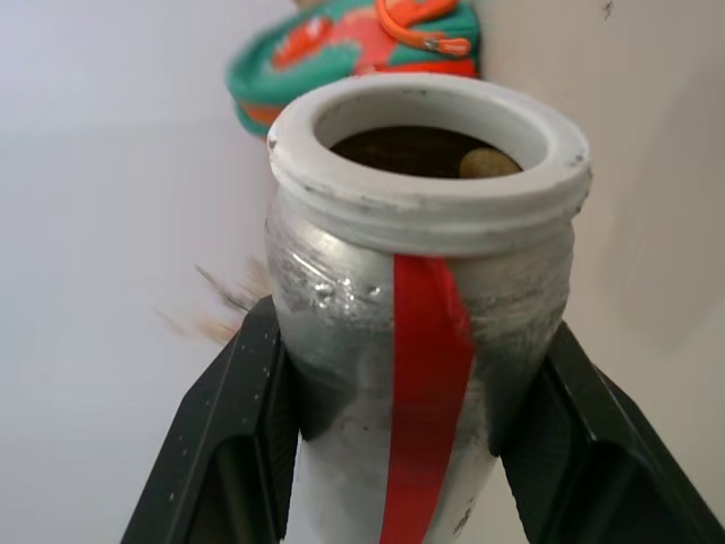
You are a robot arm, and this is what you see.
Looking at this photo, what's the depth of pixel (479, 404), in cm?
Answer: 6.3 cm.
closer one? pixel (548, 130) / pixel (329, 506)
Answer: Pixel (548, 130).
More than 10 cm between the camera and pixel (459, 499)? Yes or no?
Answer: No.
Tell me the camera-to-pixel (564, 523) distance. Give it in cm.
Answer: 6.5 cm.
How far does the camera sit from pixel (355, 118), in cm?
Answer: 6.9 cm.
